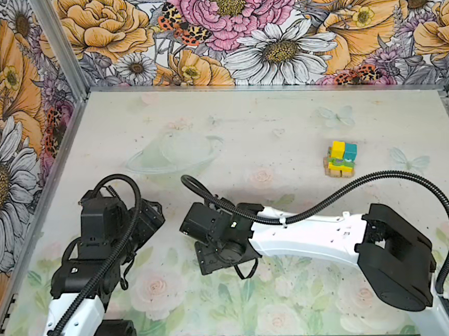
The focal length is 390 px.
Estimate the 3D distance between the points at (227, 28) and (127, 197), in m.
0.533
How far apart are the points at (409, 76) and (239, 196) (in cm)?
69.2
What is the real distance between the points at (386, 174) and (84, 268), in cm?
45.3
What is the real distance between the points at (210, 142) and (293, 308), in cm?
48.6
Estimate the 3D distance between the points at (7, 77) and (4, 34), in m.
0.098
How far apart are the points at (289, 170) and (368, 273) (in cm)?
56.1
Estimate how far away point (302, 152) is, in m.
1.117
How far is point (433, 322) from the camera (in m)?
0.576
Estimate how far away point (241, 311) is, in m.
0.820
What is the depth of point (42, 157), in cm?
105.5
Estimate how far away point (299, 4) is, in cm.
105.1
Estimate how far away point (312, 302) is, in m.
0.831
